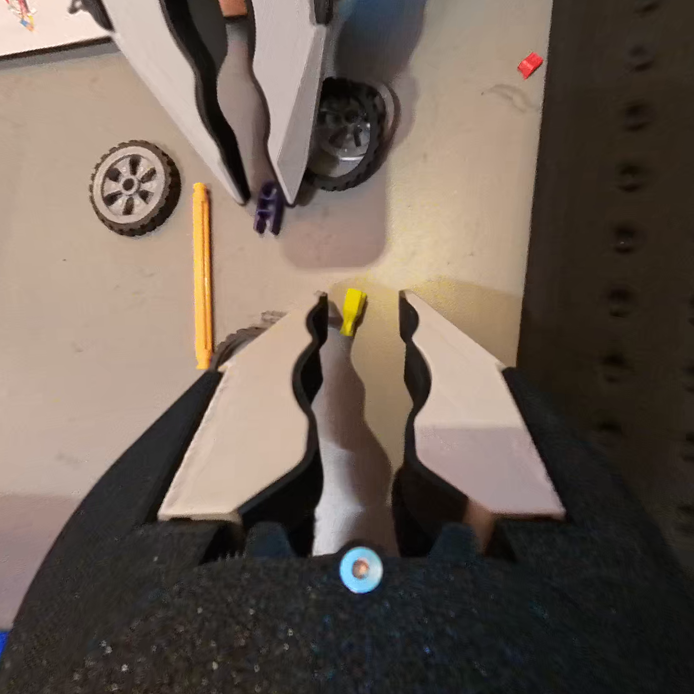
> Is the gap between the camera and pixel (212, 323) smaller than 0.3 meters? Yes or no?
yes
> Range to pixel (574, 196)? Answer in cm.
The depth is 12.3 centimeters.
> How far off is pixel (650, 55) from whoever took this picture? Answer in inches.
About 4.7 inches.
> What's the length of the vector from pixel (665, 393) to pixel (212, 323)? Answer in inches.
I get 7.0 inches.
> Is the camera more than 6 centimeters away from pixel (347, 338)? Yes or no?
yes
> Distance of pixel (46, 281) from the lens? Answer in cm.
About 19.6 centimeters from the camera.
